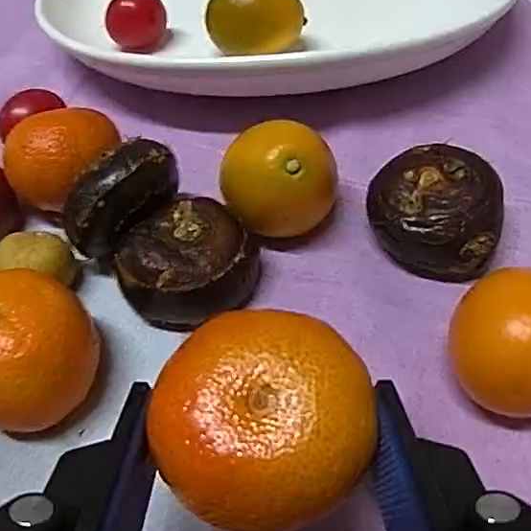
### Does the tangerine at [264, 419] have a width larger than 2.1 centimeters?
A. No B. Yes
B

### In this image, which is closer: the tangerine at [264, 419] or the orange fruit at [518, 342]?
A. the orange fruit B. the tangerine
B

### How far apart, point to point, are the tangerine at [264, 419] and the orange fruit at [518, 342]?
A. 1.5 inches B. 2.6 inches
B

